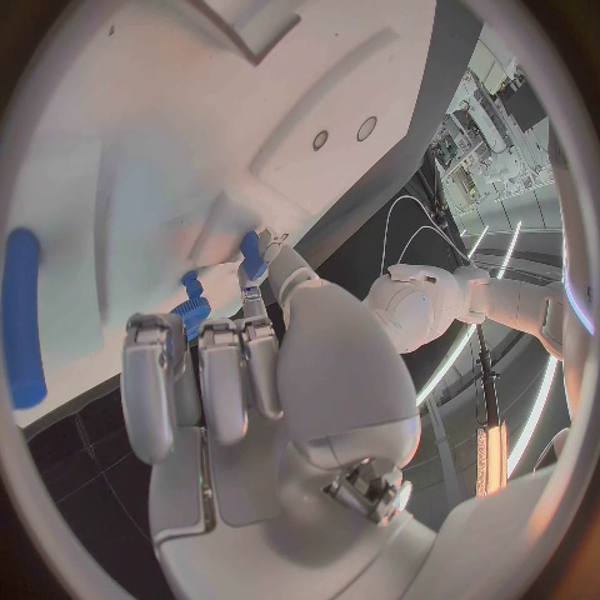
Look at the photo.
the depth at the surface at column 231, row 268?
17.7 centimeters
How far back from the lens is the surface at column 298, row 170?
10.6 centimeters
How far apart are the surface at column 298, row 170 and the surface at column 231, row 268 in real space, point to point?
11.0 centimeters
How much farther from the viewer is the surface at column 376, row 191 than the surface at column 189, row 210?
22.8 centimeters
